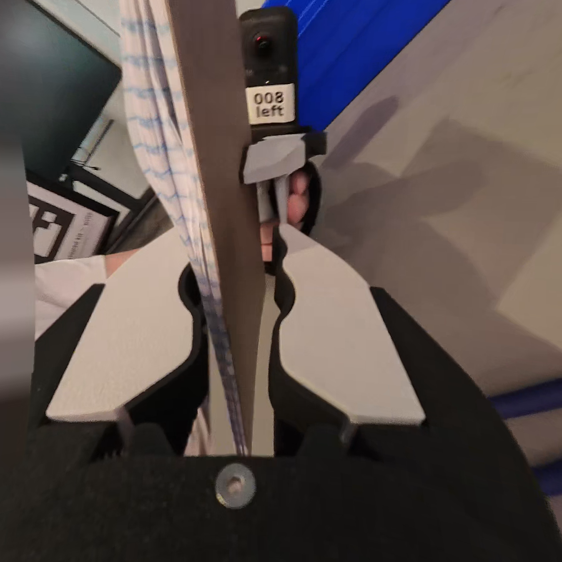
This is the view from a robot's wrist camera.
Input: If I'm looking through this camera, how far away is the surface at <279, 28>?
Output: 22.7 cm
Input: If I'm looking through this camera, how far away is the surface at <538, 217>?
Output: 21.3 cm
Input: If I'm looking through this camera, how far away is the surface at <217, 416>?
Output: 33.6 cm
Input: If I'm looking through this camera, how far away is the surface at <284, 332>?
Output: 8.1 cm
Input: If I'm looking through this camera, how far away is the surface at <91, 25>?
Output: 193.0 cm
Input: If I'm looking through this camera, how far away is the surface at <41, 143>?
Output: 142.5 cm
